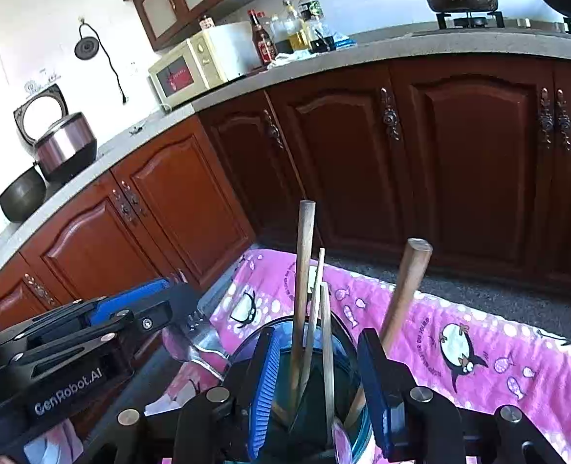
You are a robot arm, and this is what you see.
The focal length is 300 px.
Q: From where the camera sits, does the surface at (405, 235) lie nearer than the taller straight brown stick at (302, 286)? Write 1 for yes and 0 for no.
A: 0
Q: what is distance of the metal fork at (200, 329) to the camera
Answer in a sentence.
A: In camera coordinates, the metal fork at (200, 329) has a depth of 20.2 cm.
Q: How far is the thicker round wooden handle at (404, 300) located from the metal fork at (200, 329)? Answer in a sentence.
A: The straight-line distance between the thicker round wooden handle at (404, 300) and the metal fork at (200, 329) is 14.9 cm.
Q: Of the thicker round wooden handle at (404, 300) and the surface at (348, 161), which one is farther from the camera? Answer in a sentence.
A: Of the surface at (348, 161) and the thicker round wooden handle at (404, 300), the more remote from the camera is the surface at (348, 161).
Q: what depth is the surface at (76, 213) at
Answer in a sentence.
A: From where the picture was taken, the surface at (76, 213) is about 83.5 cm away.
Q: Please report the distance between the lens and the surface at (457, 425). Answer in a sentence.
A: The camera sees the surface at (457, 425) at a depth of 5.6 cm.
